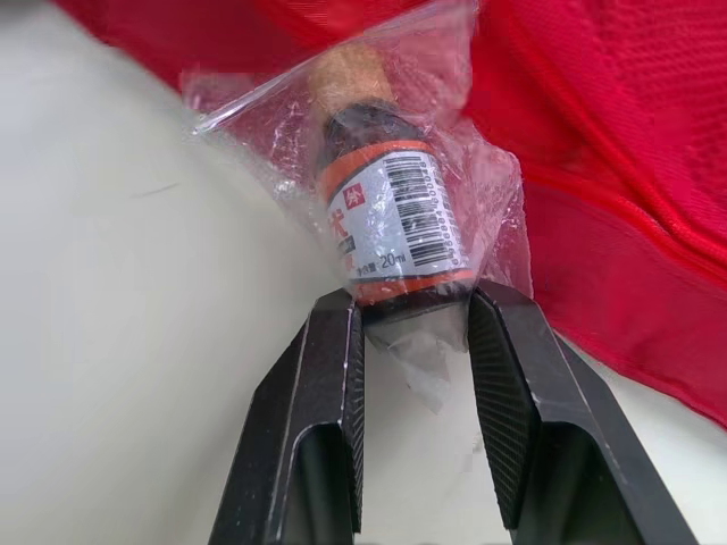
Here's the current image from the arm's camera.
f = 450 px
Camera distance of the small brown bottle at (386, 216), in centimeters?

~8.1 centimeters

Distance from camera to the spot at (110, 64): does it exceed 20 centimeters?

no

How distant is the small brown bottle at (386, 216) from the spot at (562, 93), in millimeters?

~54 millimeters

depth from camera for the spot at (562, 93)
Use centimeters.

~9.9 centimeters

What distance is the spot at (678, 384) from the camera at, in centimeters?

~11.1 centimeters

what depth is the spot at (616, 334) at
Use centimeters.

~10.9 centimeters

